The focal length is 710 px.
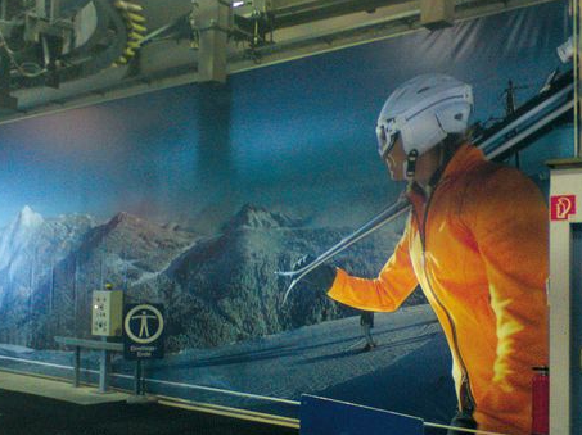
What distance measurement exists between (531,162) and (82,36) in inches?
155

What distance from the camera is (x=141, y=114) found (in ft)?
27.3

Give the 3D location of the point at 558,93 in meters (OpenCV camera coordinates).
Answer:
(2.00, -0.93, 5.39)

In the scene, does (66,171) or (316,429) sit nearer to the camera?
(316,429)

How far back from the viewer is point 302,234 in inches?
268

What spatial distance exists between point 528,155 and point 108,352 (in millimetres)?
5181

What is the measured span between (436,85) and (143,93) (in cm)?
379

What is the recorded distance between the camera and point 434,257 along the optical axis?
589 cm

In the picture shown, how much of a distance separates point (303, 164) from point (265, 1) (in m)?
1.56

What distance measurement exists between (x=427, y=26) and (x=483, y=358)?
2637mm

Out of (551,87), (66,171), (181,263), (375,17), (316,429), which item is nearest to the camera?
(316,429)

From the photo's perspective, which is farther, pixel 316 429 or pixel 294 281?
pixel 294 281

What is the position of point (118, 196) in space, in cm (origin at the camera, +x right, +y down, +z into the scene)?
(-209, -25, 849)

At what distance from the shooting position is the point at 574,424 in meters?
4.56

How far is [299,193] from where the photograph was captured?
6.86 metres

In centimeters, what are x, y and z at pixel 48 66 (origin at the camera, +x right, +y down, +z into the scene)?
(-223, -139, 644)

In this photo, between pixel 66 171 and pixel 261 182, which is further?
pixel 66 171

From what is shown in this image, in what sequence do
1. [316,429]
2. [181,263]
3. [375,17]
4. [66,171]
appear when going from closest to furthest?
[316,429]
[375,17]
[181,263]
[66,171]

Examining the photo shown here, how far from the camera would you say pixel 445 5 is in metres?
4.15

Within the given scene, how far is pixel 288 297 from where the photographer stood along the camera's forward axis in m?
6.87

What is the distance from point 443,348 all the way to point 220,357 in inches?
102

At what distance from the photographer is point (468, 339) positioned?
221 inches

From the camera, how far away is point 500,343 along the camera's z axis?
542 centimetres
